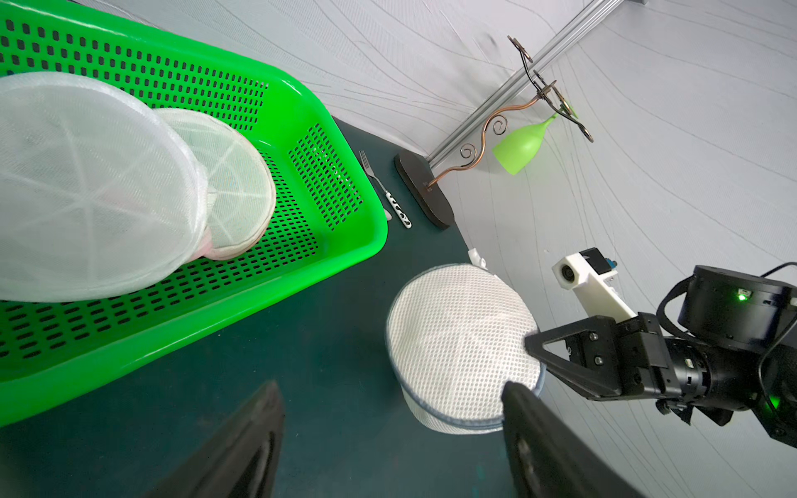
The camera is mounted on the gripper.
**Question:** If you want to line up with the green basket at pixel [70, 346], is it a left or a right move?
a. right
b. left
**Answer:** b

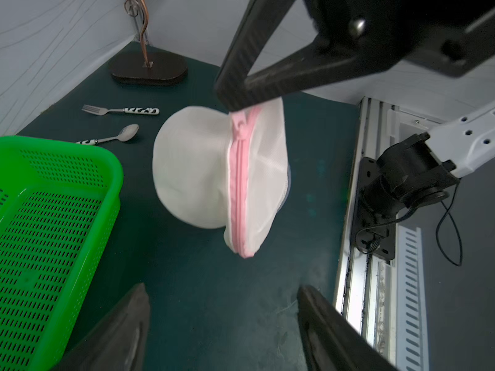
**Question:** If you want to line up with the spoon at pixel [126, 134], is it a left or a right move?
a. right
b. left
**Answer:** b

